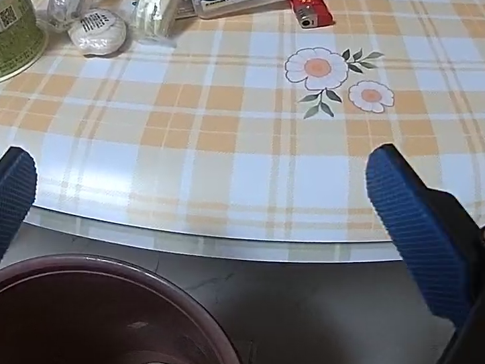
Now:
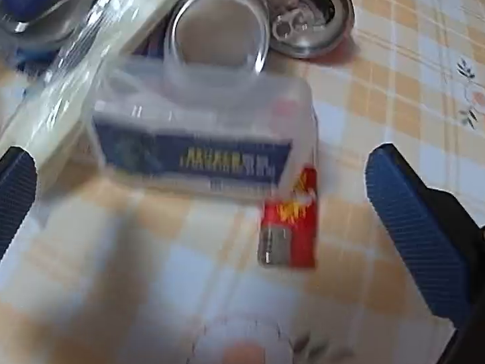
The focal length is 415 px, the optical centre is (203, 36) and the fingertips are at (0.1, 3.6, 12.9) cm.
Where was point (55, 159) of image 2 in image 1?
[172, 2]
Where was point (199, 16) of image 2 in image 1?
out of view
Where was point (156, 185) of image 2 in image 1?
[229, 9]
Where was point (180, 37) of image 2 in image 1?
out of view
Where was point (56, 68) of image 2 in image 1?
out of view
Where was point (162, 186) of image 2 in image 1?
[233, 9]
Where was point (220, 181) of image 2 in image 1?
out of view
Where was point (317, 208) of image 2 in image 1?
[322, 0]
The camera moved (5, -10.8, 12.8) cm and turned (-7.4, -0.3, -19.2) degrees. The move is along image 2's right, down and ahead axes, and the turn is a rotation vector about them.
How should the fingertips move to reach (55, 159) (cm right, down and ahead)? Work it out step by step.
Same point in image 1: (172, 2)
Lens distortion: large, but it mostly cancels out here
Corrected for the turn = (172, 2) rotated by (7.4, 0.3, 19.2) degrees = (196, -60)
Parallax in y = -60 − 159 = -219 px
Pixels from centre = -60 − 36 = -96 px
Depth = (focal length × move down − pixels from centre × move ahead) ÷ parallax = (415 × (-10.8) − (-96) × 12.8) ÷ (-219) = (-4482 − (-1228.8)) ÷ (-219) = -3253.2 ÷ (-219) = 14.9 cm
Right of the camera ≈ -5.7 cm
Down from the camera ≈ 4.8 cm
From the fingertips = (right, down, depth) − fingertips = (-5.7, 4.8, 14.9) − (0.1, 3.6, 12.9) = (-5.8, 1.2, 2.0) cm
Between the fingers? no
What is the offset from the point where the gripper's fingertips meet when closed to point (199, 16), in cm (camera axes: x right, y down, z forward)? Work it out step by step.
Same point in image 1: out of view, so can't triangulate
Estimated depth ≈ 16.2 cm
Right of the camera = (x − centre x) × depth ÷ focal length = (199 − 203) × 16.2 ÷ 415 = -0.2 cm
Down from the camera = (y − centre y) × depth ÷ focal length = (16 − 36) × 16.2 ÷ 415 = -0.8 cm
From the fingertips = (right, down, depth) − fingertips = (-0.2, -0.8, 16.2) − (0.1, 3.6, 12.9) = (-0.3, -4.4, 3.3) cm
Between the fingers? no
